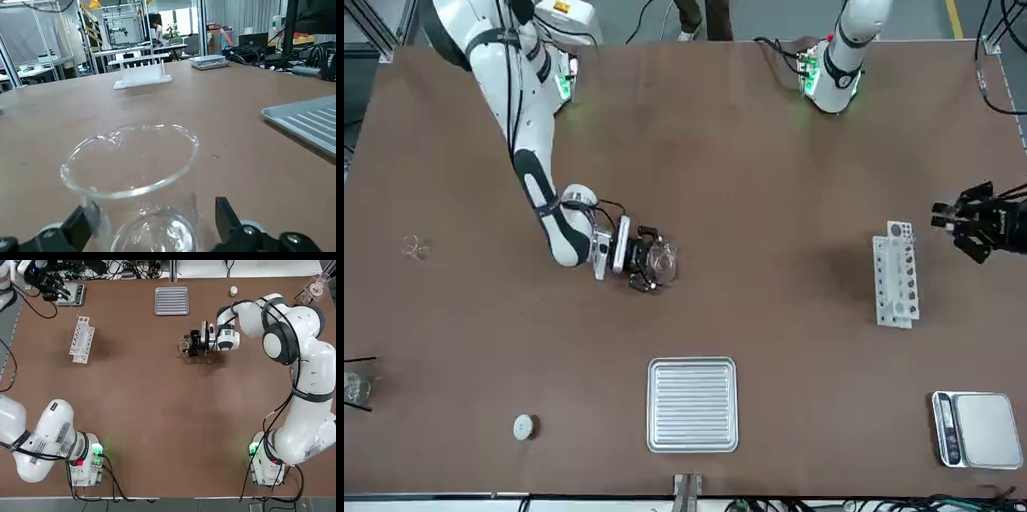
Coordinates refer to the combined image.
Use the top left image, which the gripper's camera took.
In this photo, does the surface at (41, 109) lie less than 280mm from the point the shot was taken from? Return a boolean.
false

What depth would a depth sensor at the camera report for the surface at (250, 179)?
The estimated depth of the surface at (250, 179) from the camera is 224mm.

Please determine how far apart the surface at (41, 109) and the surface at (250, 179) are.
Taking depth into account, the surface at (41, 109) and the surface at (250, 179) are 654mm apart.

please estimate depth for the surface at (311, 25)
Looking through the camera, the surface at (311, 25) is about 936mm away.

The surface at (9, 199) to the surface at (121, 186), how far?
The distance separating the surface at (9, 199) and the surface at (121, 186) is roughly 171mm.

